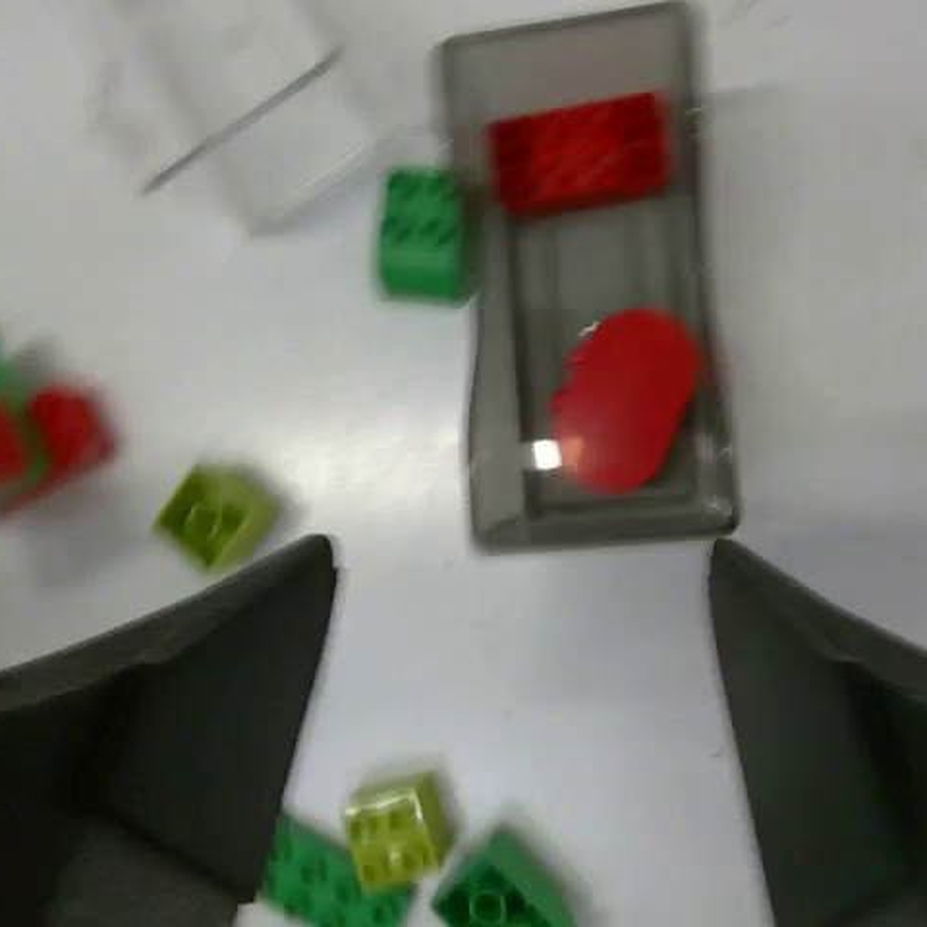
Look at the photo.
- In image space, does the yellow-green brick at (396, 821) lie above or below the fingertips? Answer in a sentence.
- In the image, the yellow-green brick at (396, 821) is below the fingertips.
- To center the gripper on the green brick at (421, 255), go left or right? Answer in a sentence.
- From the hand's current position, the green brick at (421, 255) is to the left.
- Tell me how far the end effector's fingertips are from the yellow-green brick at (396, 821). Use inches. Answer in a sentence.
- The yellow-green brick at (396, 821) is located 7.1 in from the end effector's fingertips.
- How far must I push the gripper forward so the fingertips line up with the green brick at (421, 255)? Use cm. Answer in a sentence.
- The axial distance from the jaws to the green brick at (421, 255) is 15.4 cm.
